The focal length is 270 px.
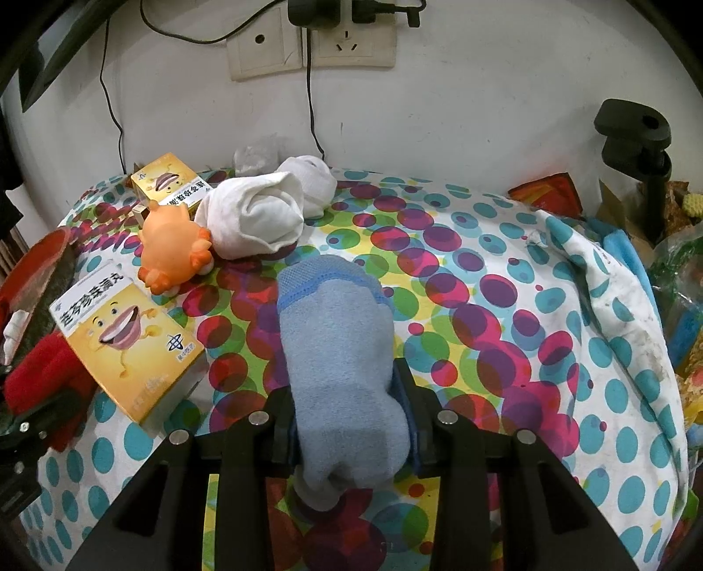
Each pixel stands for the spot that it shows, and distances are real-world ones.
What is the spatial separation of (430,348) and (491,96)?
270 mm

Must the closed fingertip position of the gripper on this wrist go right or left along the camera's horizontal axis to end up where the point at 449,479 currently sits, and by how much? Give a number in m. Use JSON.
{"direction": "right", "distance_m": 0.026}

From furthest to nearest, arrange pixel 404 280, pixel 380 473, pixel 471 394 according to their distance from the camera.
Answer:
pixel 404 280, pixel 471 394, pixel 380 473

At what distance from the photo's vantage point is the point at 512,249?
205 millimetres

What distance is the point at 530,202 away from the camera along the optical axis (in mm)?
266

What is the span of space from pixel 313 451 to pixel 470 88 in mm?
329

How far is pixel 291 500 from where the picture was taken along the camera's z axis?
9.6cm

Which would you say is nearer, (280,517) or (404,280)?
(280,517)

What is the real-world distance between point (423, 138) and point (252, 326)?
267mm

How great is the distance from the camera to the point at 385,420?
0.274ft

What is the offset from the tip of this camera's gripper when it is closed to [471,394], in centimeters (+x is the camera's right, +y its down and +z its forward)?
(6.7, 1.9, 0.0)

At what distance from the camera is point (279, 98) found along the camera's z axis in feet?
0.815

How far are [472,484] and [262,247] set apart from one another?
0.184 metres

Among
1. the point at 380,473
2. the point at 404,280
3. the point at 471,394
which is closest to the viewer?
the point at 380,473

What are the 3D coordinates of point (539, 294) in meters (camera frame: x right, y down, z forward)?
(0.151, 0.000, 0.172)

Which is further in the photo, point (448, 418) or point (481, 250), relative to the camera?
point (481, 250)

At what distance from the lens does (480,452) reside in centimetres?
6.3

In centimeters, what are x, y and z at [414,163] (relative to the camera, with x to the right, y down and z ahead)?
(7.9, -15.9, 28.6)

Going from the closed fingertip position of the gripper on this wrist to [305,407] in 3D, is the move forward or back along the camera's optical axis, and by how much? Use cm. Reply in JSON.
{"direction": "back", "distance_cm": 4.4}

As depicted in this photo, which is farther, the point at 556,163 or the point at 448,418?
the point at 556,163

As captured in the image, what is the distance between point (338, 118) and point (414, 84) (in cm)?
9.9

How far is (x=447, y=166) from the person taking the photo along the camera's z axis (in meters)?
0.278

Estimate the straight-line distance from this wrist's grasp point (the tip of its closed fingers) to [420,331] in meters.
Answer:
0.053

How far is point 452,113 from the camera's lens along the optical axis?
22.7 centimetres

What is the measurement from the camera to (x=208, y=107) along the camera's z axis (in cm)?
25.7

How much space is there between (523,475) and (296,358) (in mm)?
90

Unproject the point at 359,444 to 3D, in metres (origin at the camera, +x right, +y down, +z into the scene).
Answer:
(0.004, 0.049, 0.078)
